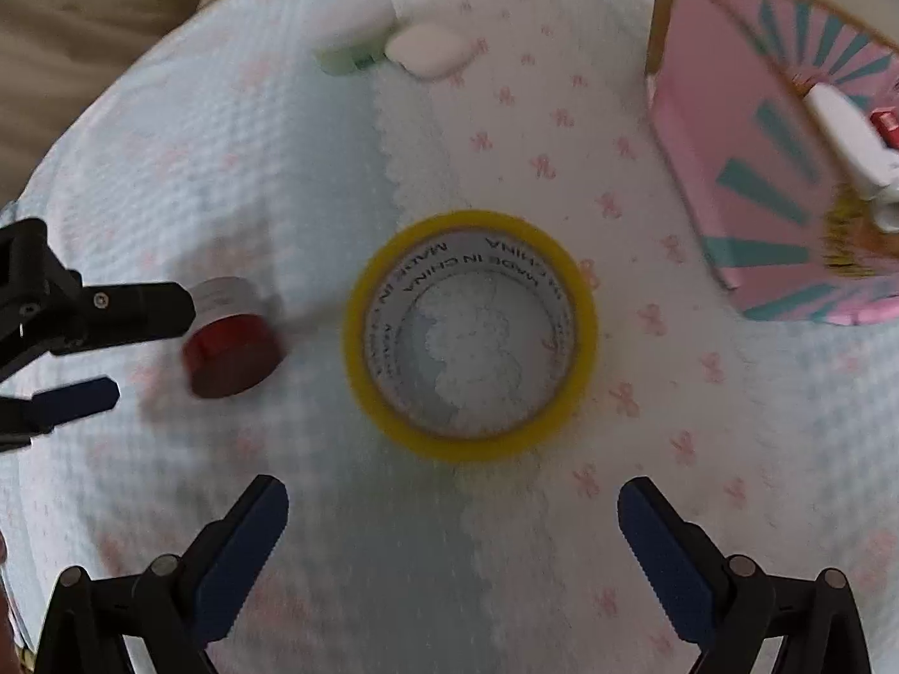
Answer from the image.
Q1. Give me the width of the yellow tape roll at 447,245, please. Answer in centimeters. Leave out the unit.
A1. 9.6

